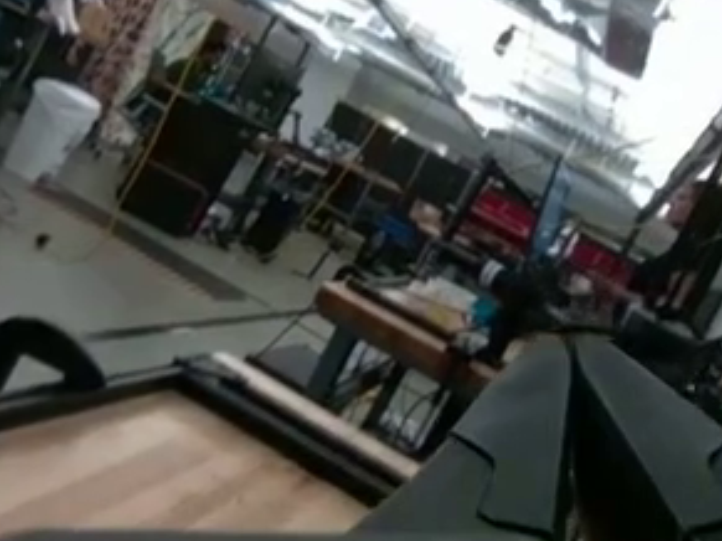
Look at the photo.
Input: Which is nearest the camera out of pixel (115, 358) and pixel (390, 132)?
A: pixel (115, 358)
B: pixel (390, 132)
Output: A
Input: Where along the depth axis is pixel (388, 110), counting from the camera?
A: 5.9 m
B: 9.3 m
Output: A
Input: Find the real distance, not the image one, between pixel (388, 110) and pixel (279, 167).
A: 0.9 m
B: 1.7 m
Output: A
Input: Tell me the distance between the camera and pixel (351, 177).
A: 28.0 m
B: 12.8 m
C: 5.9 m
D: 61.0 m
Output: C
Input: More than 11 m between the camera and pixel (279, 167)?
A: Yes
B: No
Output: B
Input: Estimate the distance from the camera to pixel (236, 286).
A: 5.5 m
B: 3.6 m
Output: A
Input: From where this photo was taken, how far away is pixel (321, 202)?
A: 3.4 m
B: 5.9 m
Output: B
